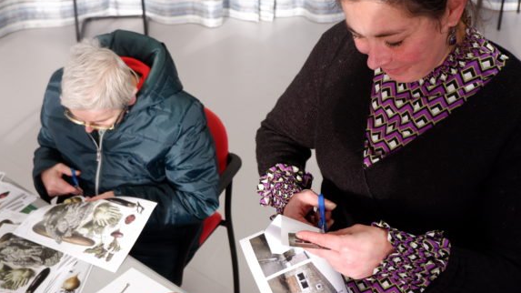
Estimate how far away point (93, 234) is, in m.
1.697
